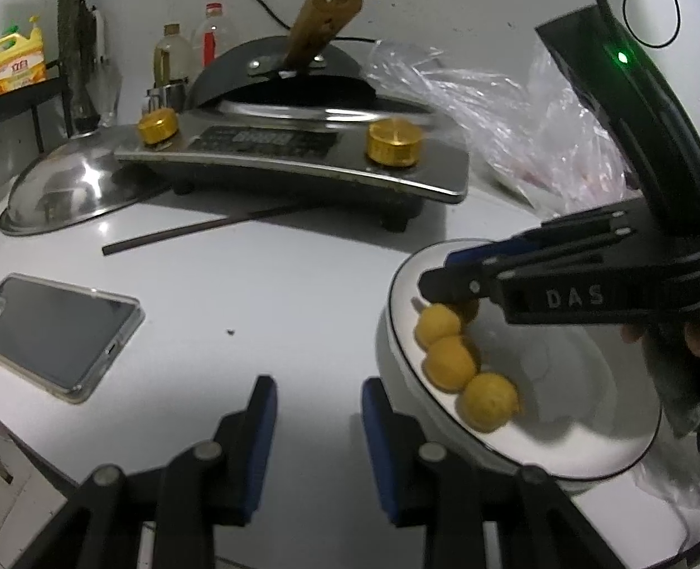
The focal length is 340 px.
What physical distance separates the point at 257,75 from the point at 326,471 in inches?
15.84

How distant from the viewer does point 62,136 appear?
0.617m

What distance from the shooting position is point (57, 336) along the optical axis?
144mm

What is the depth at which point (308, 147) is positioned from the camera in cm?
24.6

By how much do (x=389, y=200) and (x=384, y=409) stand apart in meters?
0.183

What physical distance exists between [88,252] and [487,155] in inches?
17.83

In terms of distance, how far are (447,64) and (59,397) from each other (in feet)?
2.396

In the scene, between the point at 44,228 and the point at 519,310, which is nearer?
the point at 519,310

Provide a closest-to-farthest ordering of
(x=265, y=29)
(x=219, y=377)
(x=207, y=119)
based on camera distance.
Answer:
(x=219, y=377), (x=207, y=119), (x=265, y=29)

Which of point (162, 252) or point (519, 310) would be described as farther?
point (162, 252)

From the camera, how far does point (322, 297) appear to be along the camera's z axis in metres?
0.212

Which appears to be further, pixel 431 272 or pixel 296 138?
pixel 296 138

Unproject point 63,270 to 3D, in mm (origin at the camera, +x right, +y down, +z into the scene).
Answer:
(-231, -15, 206)

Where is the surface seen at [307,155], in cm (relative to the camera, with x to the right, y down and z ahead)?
(-3.0, -9.5, 23.8)

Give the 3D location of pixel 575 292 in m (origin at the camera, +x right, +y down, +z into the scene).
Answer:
(0.069, 0.001, 0.087)

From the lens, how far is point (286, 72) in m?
0.345

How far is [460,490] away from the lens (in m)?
0.063

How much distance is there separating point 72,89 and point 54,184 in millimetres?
573

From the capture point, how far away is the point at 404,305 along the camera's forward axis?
0.172m

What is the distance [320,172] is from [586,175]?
0.338 m

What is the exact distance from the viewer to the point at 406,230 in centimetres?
30.2

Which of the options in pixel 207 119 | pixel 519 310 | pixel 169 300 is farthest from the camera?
pixel 207 119

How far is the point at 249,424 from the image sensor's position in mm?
87
